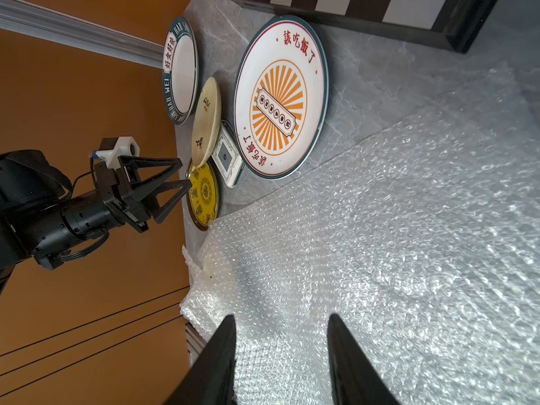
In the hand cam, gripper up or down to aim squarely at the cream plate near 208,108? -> Up.
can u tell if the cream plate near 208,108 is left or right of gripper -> Left.
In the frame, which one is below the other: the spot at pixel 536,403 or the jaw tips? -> The spot at pixel 536,403.
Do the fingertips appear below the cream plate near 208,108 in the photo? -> Yes.
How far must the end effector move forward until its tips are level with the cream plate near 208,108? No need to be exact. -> 37 centimeters.
